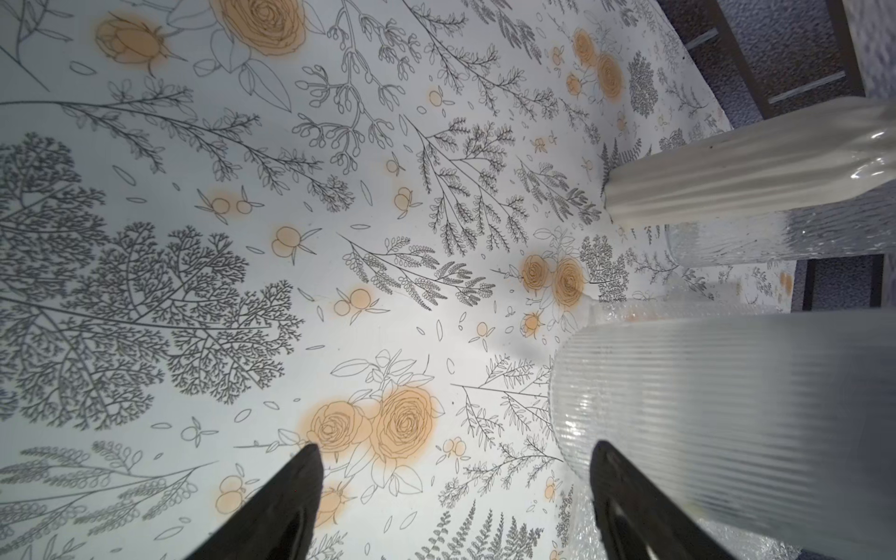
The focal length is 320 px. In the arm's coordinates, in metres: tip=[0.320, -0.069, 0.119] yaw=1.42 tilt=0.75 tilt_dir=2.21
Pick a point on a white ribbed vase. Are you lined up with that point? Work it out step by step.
White ribbed vase: pixel (727, 164)
Spot straight below the gripper: (356, 380)
Error right in the picture: about 0.224 m
Error up in the picture: about 0.128 m
Picture right, in the arm's axes = (cos(yaw), sin(yaw)) = (cos(1.42), sin(1.42)) = (0.150, 0.989)
Picture up, in the arm's axes = (-sin(yaw), cos(yaw)) = (-0.989, 0.150)
Move = error right * picture right + error up * picture up = 0.224 * (0.150, 0.989) + 0.128 * (-0.989, 0.150) = (-0.093, 0.241) m
Target = tip + move = (0.320, -0.069) + (-0.093, 0.241) = (0.227, 0.172) m
Length of the move = sqrt((-0.093)^2 + 0.241^2) = 0.258 m
Lined up (within 0.02 m)? 0.258 >= 0.02, so no
